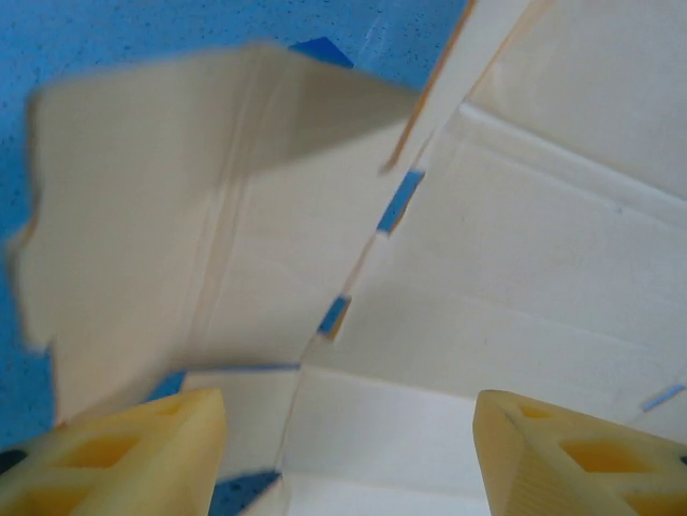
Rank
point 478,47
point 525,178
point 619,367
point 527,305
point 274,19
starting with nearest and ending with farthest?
point 478,47 → point 525,178 → point 527,305 → point 619,367 → point 274,19

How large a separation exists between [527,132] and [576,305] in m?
0.067

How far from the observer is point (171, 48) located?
0.950 ft

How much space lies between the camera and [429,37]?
0.425m

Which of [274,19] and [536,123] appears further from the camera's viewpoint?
[274,19]

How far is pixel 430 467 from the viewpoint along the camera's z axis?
16.6 centimetres

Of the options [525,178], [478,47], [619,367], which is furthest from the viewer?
[619,367]

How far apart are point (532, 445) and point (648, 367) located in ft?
0.389

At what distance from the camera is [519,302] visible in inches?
5.04

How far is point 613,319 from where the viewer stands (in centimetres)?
13.4

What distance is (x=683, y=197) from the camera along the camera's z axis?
0.101 meters

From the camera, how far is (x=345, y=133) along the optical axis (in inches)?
3.25

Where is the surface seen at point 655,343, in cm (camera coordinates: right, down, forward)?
(10.8, 3.0, 14.2)

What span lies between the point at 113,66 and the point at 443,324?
0.872ft

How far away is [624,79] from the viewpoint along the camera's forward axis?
0.080 metres

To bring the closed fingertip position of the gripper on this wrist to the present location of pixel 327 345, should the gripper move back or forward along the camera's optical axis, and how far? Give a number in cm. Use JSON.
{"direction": "forward", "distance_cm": 4.2}

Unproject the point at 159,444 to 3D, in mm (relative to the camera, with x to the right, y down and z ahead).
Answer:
(-29, 30, 66)

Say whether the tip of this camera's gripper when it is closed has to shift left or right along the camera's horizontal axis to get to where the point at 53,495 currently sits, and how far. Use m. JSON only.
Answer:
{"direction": "left", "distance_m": 0.042}

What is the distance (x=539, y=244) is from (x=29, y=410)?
0.197 metres

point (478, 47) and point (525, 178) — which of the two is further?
point (525, 178)

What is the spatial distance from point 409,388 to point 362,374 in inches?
0.79

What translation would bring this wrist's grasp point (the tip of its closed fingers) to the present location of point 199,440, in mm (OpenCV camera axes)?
(-29, 0, -15)

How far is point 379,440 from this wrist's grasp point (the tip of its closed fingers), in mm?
73

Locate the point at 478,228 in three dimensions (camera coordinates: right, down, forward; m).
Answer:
(0.035, -0.007, 0.108)

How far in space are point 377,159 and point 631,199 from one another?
0.214ft

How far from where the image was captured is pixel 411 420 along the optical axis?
0.518 ft

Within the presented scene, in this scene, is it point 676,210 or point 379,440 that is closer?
point 676,210
